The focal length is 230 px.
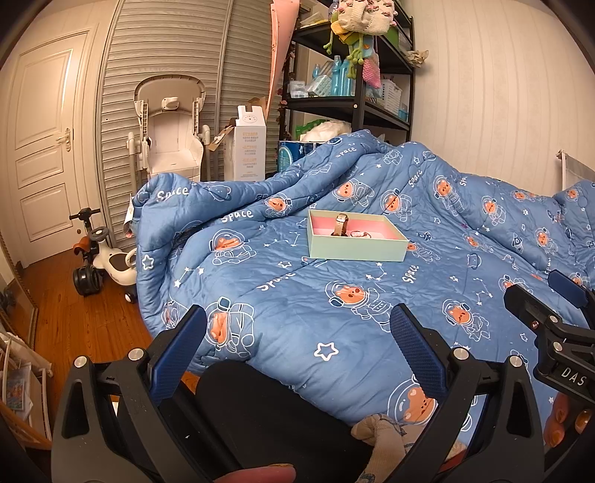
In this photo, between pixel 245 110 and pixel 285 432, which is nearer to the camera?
pixel 285 432

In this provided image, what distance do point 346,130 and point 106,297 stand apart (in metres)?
1.571

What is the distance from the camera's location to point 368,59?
690 mm

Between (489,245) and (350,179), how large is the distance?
1.623 ft

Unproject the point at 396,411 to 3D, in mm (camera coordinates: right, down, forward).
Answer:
(97, 165, 159)

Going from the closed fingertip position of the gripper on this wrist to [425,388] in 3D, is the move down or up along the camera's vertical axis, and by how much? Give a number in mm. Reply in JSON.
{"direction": "down", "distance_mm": 24}

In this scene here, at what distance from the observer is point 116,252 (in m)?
1.102

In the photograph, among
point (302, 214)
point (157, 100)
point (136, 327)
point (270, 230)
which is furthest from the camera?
point (157, 100)

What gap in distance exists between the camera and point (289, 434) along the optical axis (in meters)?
0.161

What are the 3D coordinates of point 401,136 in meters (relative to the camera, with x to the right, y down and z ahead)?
(0.757, -0.750, 1.405)

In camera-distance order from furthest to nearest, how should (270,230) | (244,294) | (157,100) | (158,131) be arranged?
(158,131)
(157,100)
(270,230)
(244,294)

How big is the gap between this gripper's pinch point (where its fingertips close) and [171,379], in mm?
82

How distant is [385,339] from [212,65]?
181.3 centimetres

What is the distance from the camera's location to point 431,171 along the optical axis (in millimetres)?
599

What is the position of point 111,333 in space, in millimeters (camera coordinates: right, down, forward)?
(-885, 445, 751)

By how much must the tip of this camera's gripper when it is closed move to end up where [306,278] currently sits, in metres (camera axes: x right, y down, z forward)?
(0.017, 0.026, 0.230)

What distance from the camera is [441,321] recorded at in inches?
10.81

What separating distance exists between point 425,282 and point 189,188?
49.2cm

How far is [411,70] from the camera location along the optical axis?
3.593 ft

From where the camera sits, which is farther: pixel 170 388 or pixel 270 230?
pixel 270 230

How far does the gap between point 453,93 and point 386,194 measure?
123.1 cm

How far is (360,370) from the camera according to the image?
0.678 ft

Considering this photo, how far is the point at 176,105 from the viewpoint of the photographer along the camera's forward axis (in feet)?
3.486

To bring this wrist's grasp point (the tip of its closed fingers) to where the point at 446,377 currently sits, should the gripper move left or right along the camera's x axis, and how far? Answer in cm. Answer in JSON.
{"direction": "right", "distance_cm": 5.2}

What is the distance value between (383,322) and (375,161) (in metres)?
0.499

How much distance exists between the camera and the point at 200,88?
115.2 cm

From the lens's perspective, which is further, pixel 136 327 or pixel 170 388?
pixel 136 327
